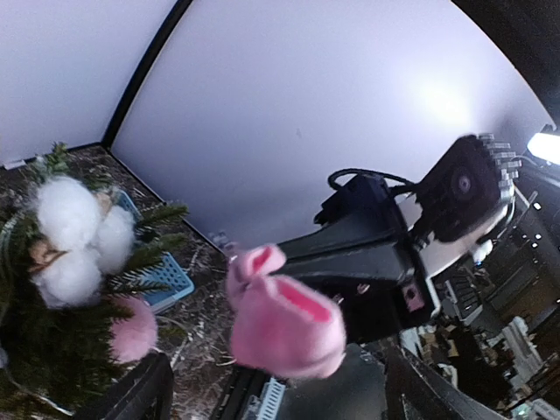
### Wiping the photo from its left edge toward its right edge, which gets reached sooner, the pink felt bow or the pink pom-pom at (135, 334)? Return JSON.
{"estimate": "the pink pom-pom"}

### If a cloth is pulled across the picture starting from the right edge, which gets covered first: the pink felt bow or the pink pom-pom? Return JSON.
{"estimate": "the pink felt bow"}

### Would it be a mistake to say the pink pom-pom is farther from the camera than the pink felt bow? Return JSON.
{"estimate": "no"}

### Does the pink felt bow fail to be nearer the lens than the pink pom-pom? Return JSON.
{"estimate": "no"}

